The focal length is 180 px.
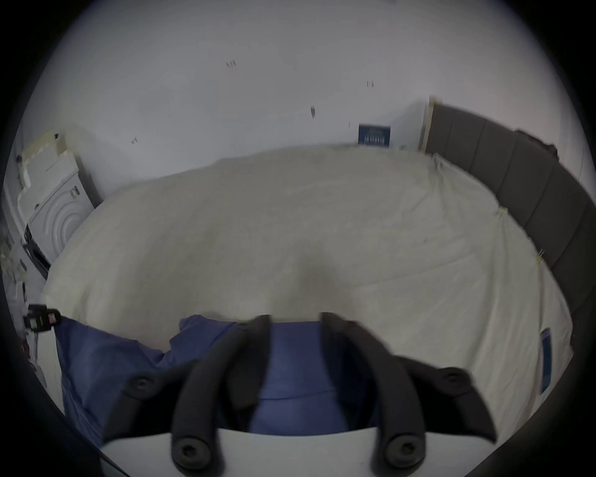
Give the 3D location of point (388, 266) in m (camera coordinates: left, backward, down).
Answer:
(-0.138, -0.245, 0.042)

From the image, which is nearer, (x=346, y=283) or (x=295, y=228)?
(x=346, y=283)

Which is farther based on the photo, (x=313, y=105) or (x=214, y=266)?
(x=313, y=105)

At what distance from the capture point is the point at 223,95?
54.8cm

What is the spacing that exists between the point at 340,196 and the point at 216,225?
0.899 ft

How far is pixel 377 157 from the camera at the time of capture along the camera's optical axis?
21.93 inches

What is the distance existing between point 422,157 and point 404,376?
820 millimetres

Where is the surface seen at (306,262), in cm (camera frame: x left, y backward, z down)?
(-1.2, -26.1, 3.5)

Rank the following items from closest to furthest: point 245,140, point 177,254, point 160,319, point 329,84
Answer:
point 160,319 → point 177,254 → point 329,84 → point 245,140

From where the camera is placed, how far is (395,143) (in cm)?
73.8

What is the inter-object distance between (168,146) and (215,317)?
3.001 ft

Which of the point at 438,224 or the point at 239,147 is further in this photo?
the point at 239,147

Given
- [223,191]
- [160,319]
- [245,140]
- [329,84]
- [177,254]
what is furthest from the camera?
[245,140]

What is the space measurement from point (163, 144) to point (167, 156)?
0.08 metres

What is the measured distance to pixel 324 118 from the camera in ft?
2.18

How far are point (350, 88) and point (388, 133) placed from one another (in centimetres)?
29.2

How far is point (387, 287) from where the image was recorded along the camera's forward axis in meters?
0.22

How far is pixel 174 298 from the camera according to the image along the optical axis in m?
0.22

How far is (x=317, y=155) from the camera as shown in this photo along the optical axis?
590 mm

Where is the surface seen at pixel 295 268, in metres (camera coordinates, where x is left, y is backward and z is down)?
(0.005, -0.255, 0.043)

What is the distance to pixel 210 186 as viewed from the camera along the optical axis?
1.588 feet

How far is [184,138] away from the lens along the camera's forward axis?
64.9cm

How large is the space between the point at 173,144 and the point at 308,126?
2.220ft
